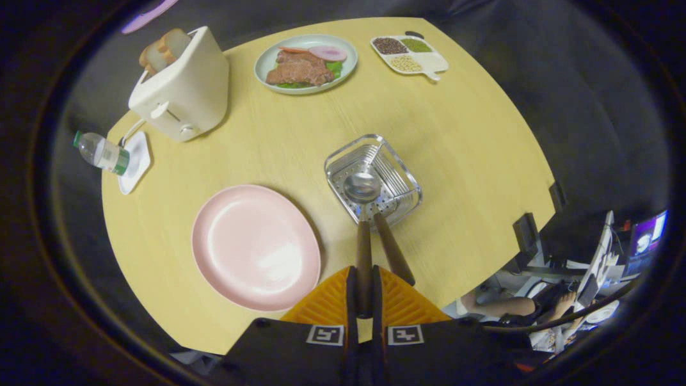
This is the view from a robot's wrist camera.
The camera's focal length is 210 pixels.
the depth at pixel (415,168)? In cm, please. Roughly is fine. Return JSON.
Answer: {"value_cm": 33}
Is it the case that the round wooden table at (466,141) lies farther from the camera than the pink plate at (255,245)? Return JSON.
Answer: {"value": true}
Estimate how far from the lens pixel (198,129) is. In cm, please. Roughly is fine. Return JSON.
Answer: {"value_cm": 28}
